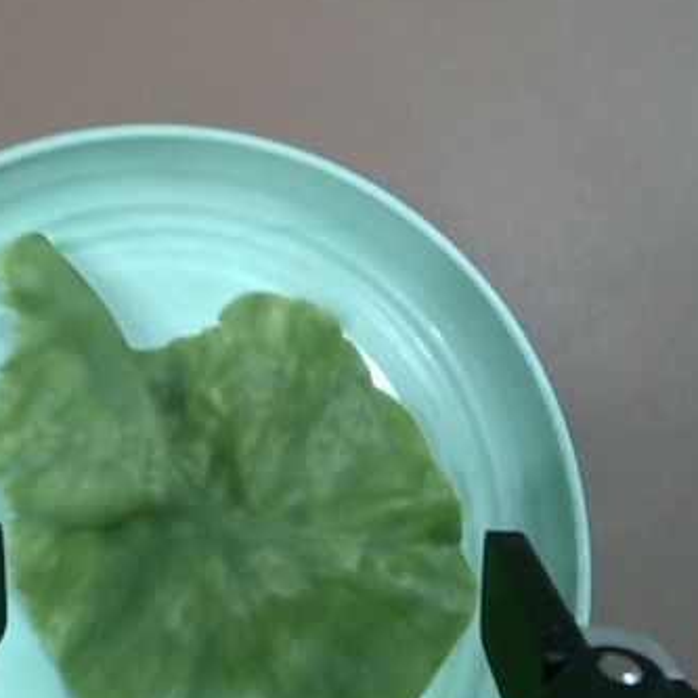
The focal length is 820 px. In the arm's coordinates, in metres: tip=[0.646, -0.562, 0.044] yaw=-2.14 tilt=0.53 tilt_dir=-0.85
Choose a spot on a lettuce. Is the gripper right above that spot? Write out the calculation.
Lettuce: pixel (219, 506)
Spot straight below the gripper: (232, 579)
Offset right in the picture ≈ -0.003 m
Offset up in the picture ≈ 0.017 m
Picture right, in the arm's axes = (cos(yaw), sin(yaw)) = (cos(-2.14), sin(-2.14)) = (-0.539, -0.842)
Picture up, in the arm's axes = (-sin(yaw), cos(yaw)) = (0.842, -0.539)
Move = offset right × picture right + offset up × picture up = -0.003 × (-0.539, -0.842) + 0.017 × (0.842, -0.539) = (0.016, -0.007) m
New position = tip + move = (0.646, -0.562) + (0.016, -0.007) = (0.662, -0.569) m
Length of the move = √(0.016² + (-0.007)²) = 0.017 m
Lined up (within 0.02 m)? 0.017 < 0.02, so yes
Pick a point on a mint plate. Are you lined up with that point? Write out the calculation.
Mint plate: pixel (457, 317)
Spot straight below the gripper: (232, 579)
Offset right in the picture ≈ 0.067 m
Offset up in the picture ≈ 0.072 m
Picture right, in the arm's axes = (cos(yaw), sin(yaw)) = (cos(-2.14), sin(-2.14)) = (-0.539, -0.842)
Picture up, in the arm's axes = (-sin(yaw), cos(yaw)) = (0.842, -0.539)
Move = offset right × picture right + offset up × picture up = 0.067 × (-0.539, -0.842) + 0.072 × (0.842, -0.539) = (0.025, -0.095) m
New position = tip + move = (0.646, -0.562) + (0.025, -0.095) = (0.671, -0.657) m
Length of the move = √(0.025² + (-0.095)²) = 0.098 m
Lined up (within 0.02 m)? 0.098 ≥ 0.02, so no
